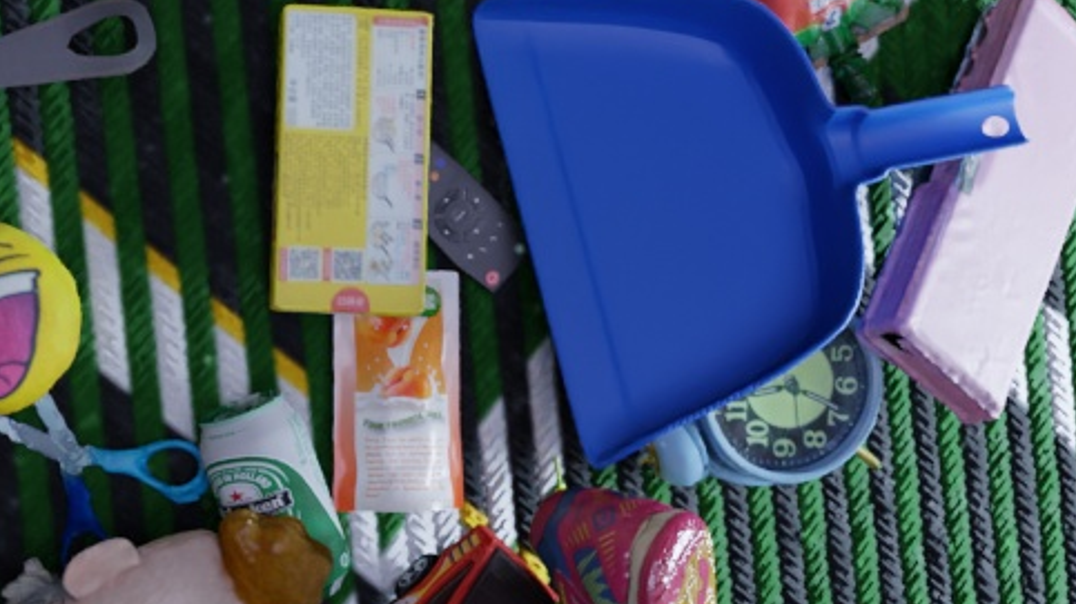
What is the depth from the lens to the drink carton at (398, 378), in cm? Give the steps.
Edges: (431, 270), (430, 513)
Physical size across the line of sight ≈ 12.2 cm
Size in the image = √((431 − 430)² + (513 − 270)²) = 243 px
Focal length ≈ 2040 px
Depth = focal length × physical size / size in the image = 2040 × 12.2 / 243 = 102.4 cm
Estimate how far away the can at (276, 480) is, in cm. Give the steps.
Edges: (257, 395), (324, 599)
Physical size across the line of sight ≈ 10.5 cm
Size in the image = √((324 − 257)² + (599 − 395)²) = 215 px
Depth = focal length × physical size / size in the image = 2040 × 10.5 / 215 = 99.6 cm
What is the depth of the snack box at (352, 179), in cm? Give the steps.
Edges: (358, 7), (346, 312)
Physical size across the line of sight ≈ 15.1 cm
Size in the image = √((358 − 346)² + (312 − 7)²) = 305 px
Depth = focal length × physical size / size in the image = 2040 × 15.1 / 305 = 101.0 cm
